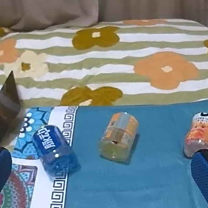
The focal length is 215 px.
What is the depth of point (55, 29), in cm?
129.4
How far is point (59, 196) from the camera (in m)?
0.342
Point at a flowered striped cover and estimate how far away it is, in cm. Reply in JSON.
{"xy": [104, 63], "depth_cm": 99.2}
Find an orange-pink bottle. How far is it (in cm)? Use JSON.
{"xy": [200, 134], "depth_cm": 35.3}
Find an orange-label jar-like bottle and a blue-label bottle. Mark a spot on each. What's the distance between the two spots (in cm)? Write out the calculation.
Orange-label jar-like bottle: pixel (119, 136), depth ≈ 37.3 cm
Blue-label bottle: pixel (55, 149), depth ≈ 35.3 cm
Offset across the image ≈ 11.3 cm
Depth offset = 37.3 − 35.3 = 2.0 cm
Straight-line distance = √(offset across the image² + depth offset²) = √(11.3² + 2.0²) = 11.5 cm
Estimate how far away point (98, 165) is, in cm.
38.9
